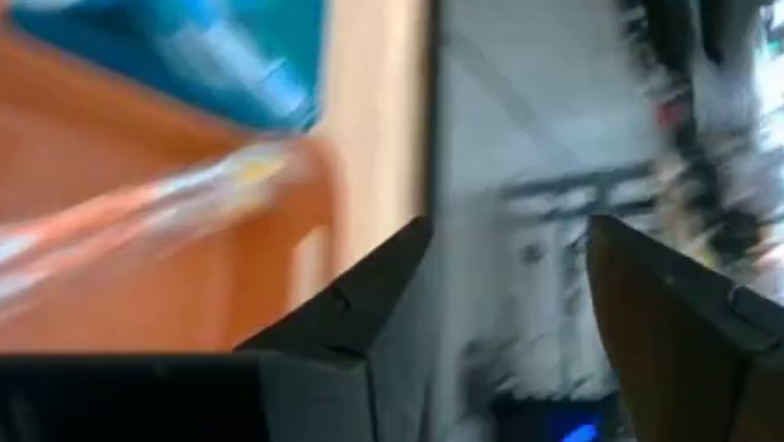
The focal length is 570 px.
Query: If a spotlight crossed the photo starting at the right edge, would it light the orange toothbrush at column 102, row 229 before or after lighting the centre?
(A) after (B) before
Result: (A) after
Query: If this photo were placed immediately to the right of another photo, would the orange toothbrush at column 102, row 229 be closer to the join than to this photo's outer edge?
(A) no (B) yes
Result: (B) yes
